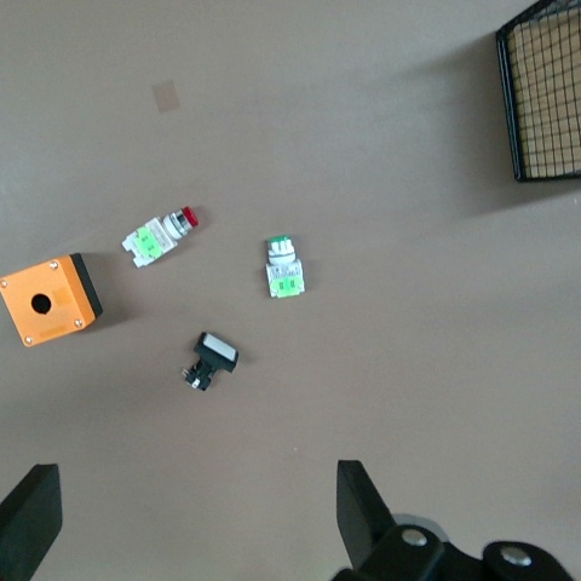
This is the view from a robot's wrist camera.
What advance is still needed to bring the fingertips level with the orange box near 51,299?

roughly 32 centimetres

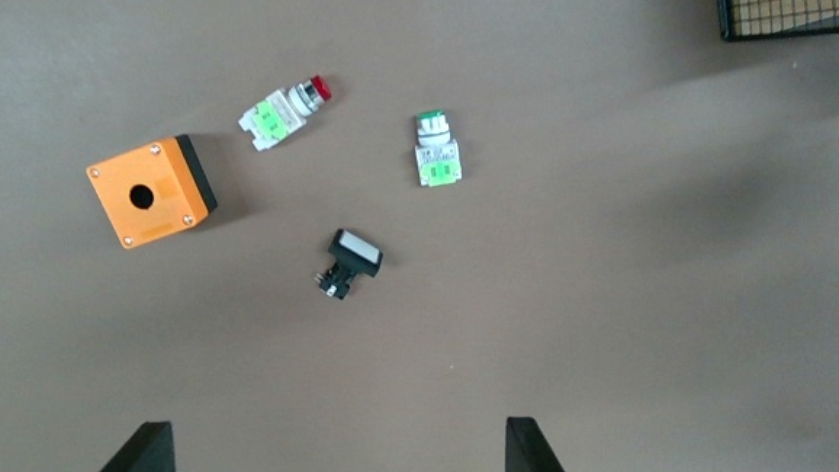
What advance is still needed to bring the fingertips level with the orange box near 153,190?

roughly 32 centimetres

